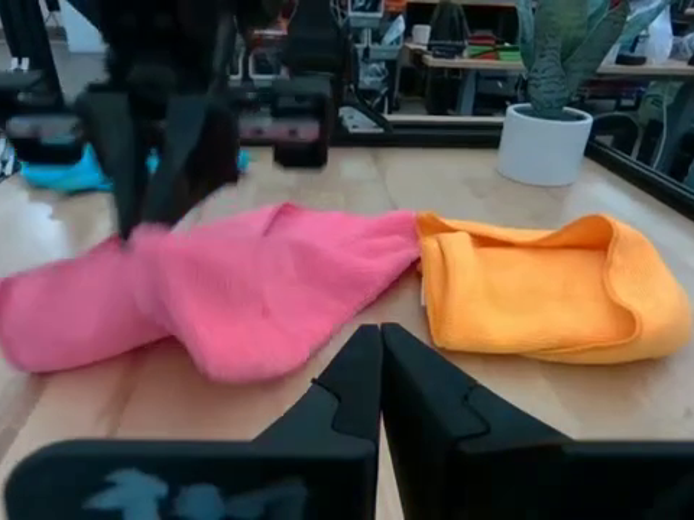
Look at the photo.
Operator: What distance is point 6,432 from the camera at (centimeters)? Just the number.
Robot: 22.4
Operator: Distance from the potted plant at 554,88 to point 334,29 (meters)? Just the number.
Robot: 0.266
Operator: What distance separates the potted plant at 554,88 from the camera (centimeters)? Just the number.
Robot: 52.3
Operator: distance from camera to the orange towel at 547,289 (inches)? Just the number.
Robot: 12.1
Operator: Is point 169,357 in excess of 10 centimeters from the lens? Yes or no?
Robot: yes
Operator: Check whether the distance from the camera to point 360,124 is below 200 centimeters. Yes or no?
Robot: yes
